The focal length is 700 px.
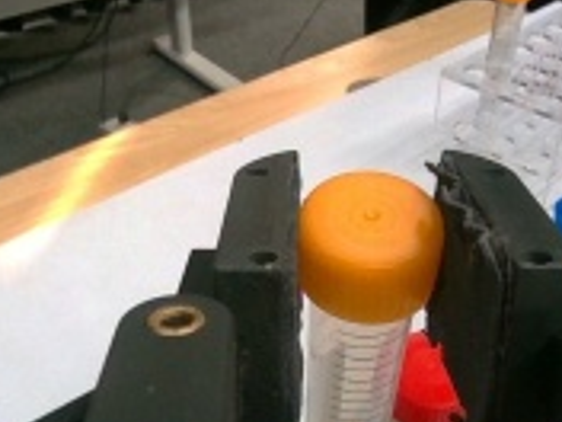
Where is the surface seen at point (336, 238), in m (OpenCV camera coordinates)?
(0.007, 0.003, 0.090)

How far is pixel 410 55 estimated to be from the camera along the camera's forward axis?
63.5 centimetres

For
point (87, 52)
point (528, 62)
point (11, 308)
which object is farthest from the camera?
point (87, 52)

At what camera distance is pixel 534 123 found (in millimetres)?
386

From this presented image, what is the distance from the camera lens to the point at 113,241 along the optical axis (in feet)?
1.31

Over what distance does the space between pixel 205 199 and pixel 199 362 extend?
36.7 centimetres

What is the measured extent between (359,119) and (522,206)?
423 mm

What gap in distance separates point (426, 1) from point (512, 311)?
5.333 feet

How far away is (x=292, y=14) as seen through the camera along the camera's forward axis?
231.9 centimetres

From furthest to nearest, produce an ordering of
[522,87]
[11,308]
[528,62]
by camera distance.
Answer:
[528,62]
[522,87]
[11,308]

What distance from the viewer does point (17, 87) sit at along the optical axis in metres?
1.92

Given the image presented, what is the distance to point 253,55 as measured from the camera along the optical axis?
80.90 inches

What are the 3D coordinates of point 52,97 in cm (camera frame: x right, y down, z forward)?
(-61.0, -30.5, 187.0)

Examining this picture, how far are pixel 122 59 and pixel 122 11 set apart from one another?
0.38m

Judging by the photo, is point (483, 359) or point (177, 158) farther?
point (177, 158)

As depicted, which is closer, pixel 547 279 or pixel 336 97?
pixel 547 279

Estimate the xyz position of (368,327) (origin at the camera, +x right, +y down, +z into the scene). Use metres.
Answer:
(0.012, 0.016, 0.098)

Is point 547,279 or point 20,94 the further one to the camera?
point 20,94

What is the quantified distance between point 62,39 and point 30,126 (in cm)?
51.4

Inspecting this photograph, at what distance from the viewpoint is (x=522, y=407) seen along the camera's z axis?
0.08m

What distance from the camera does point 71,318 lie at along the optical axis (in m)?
0.35

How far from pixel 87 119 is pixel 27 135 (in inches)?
5.92

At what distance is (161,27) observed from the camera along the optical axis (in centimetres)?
221.8
